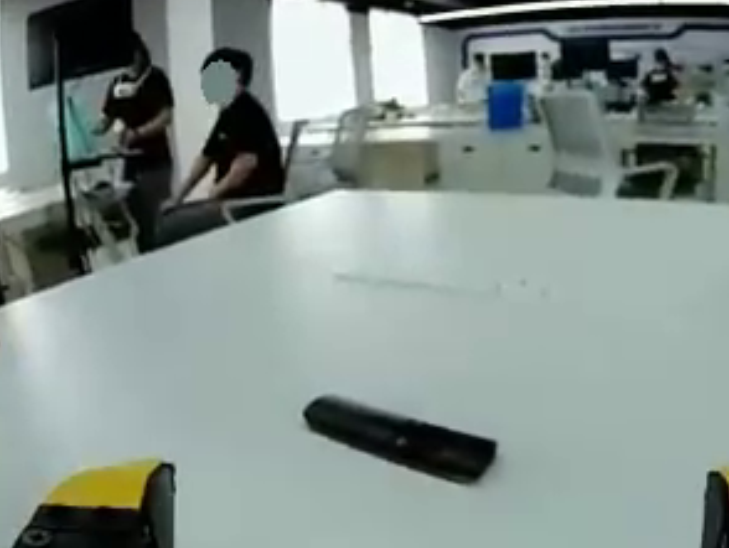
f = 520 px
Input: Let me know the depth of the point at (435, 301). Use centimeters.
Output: 61.0
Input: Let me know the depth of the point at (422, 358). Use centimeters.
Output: 48.6
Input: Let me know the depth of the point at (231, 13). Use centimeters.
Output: 386.2
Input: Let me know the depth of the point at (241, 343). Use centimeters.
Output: 55.3
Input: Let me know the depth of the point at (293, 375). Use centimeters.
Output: 47.6
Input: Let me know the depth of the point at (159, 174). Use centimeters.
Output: 258.1
